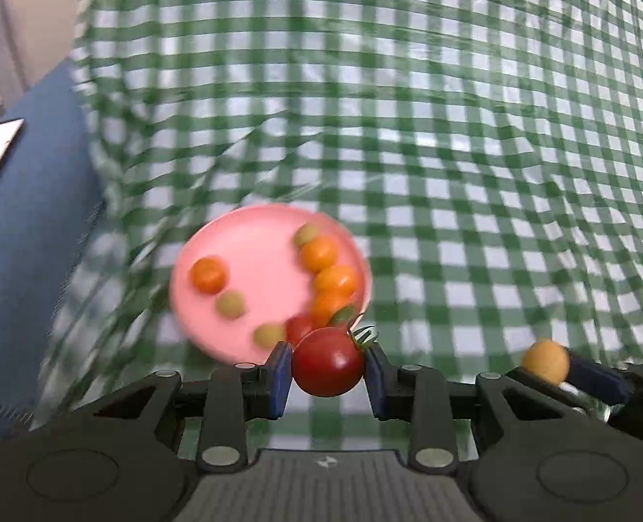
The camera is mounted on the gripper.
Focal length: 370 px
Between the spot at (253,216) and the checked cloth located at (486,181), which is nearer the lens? The spot at (253,216).
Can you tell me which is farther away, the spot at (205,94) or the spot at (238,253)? The spot at (205,94).
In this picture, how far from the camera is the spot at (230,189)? 45.7 centimeters.
